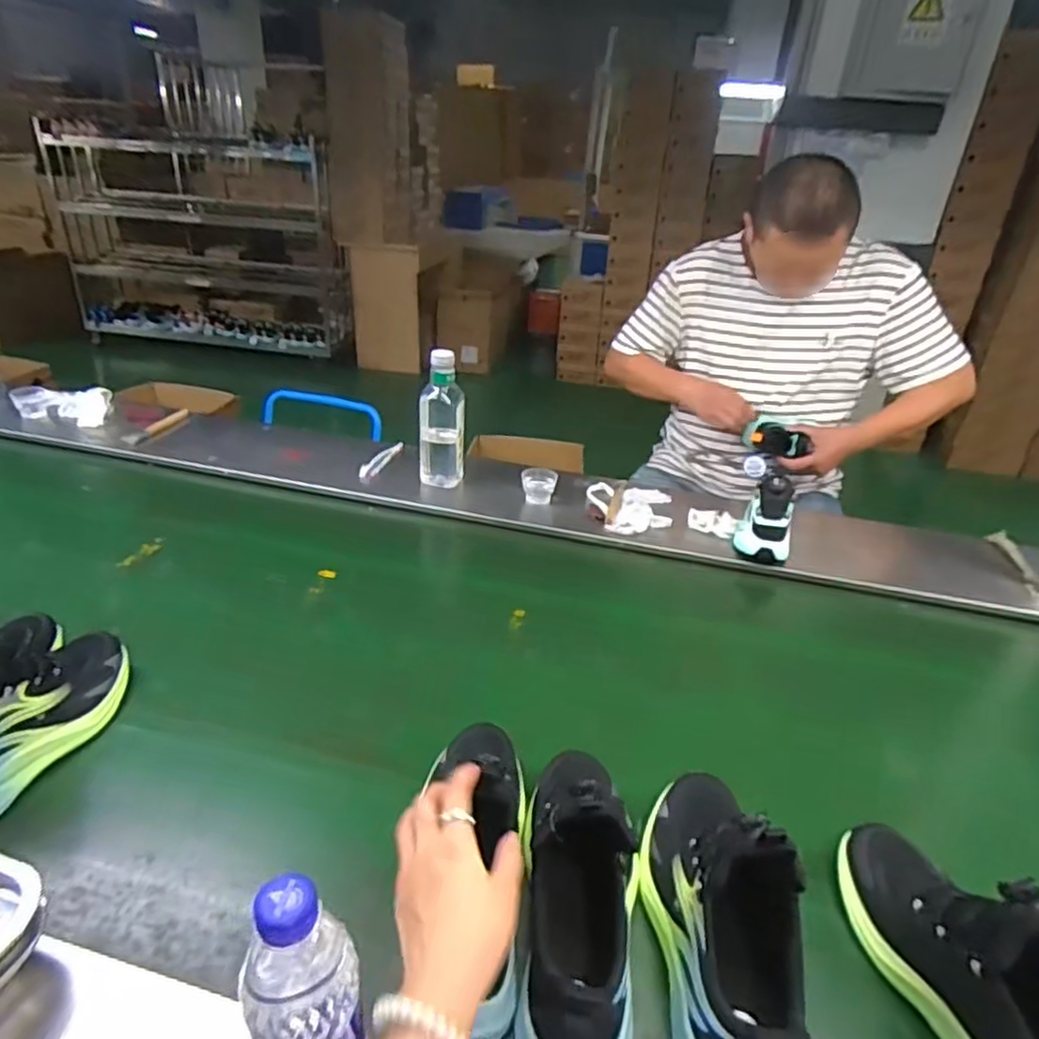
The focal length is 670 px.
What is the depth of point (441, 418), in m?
1.206
